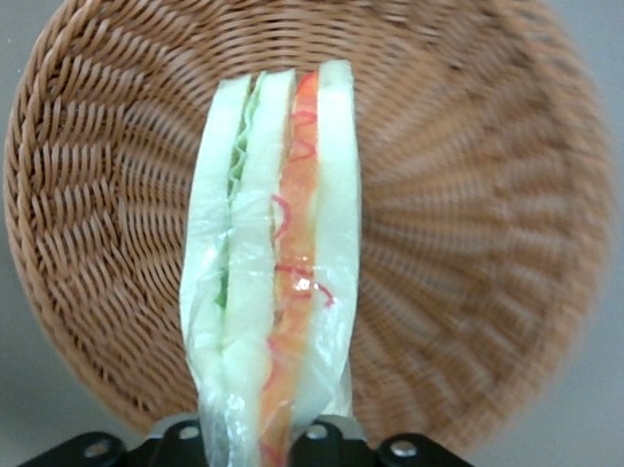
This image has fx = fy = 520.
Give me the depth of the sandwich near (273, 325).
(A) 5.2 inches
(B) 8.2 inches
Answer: (A)
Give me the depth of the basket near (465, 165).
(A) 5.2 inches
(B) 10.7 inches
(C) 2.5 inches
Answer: (B)
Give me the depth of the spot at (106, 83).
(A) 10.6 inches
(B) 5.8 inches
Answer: (A)
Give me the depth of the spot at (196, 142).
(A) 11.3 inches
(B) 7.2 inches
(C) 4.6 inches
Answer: (A)
